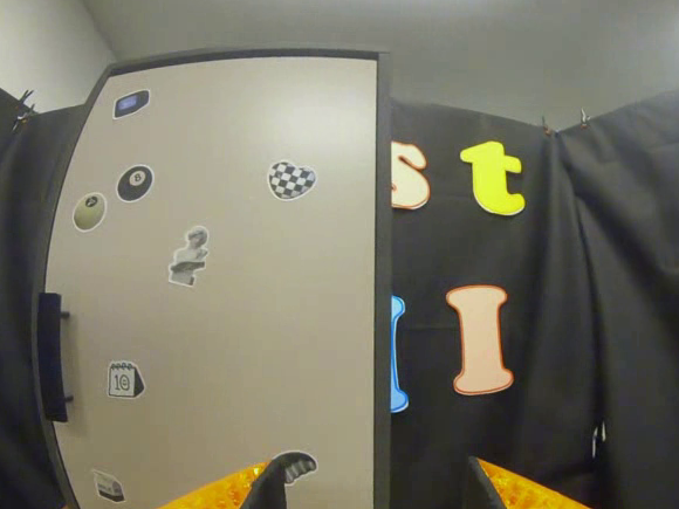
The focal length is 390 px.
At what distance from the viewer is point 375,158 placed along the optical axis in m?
0.371

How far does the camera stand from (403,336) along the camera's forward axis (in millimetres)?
1001

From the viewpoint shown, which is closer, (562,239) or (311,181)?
(311,181)

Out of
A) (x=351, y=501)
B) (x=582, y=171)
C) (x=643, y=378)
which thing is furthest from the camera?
(x=582, y=171)

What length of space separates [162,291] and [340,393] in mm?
206

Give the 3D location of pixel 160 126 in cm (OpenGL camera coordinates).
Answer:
(-20.7, 17.4, -37.6)

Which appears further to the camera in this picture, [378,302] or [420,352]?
[420,352]

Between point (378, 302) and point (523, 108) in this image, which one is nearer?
point (378, 302)

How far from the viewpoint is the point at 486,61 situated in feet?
3.517

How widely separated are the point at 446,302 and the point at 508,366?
1.011 ft

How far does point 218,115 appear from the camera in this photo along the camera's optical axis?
1.255 ft

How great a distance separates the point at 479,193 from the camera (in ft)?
3.593

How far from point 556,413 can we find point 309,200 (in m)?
0.957

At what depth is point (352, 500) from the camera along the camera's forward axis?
0.973ft

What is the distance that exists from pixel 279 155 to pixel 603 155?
1021mm

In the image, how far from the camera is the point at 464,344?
1.012m

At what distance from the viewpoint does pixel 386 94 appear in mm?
393

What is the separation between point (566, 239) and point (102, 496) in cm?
123.8

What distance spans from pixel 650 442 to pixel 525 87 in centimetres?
130.7

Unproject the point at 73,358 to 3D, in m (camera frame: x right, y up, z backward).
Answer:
(-0.291, -0.109, -0.313)

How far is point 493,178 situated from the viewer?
3.636 feet

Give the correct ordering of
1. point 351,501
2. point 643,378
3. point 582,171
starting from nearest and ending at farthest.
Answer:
1. point 351,501
2. point 643,378
3. point 582,171

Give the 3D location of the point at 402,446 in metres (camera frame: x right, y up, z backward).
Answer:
(0.174, -0.626, -0.934)
